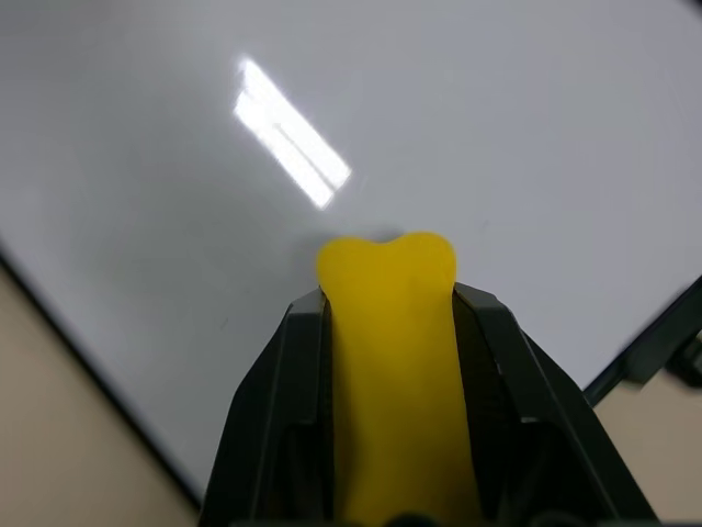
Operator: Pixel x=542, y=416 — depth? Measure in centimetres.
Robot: 6.1 cm.
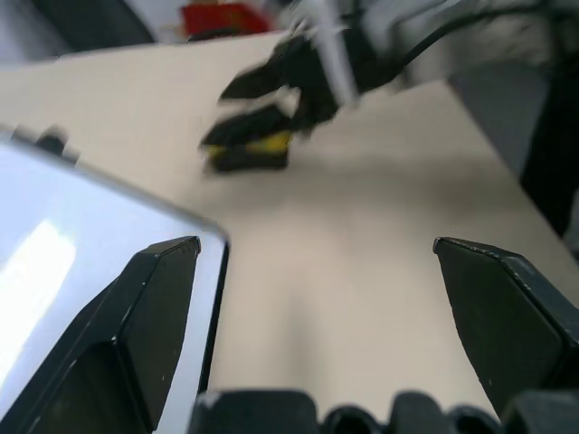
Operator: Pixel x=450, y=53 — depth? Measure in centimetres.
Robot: 22.6 cm.
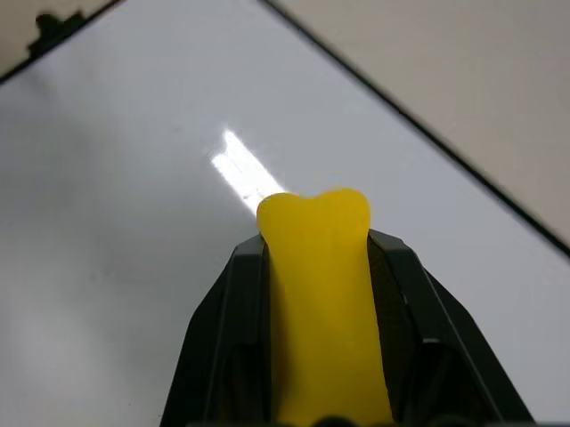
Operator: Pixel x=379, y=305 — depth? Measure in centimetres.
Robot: 8.0 cm.
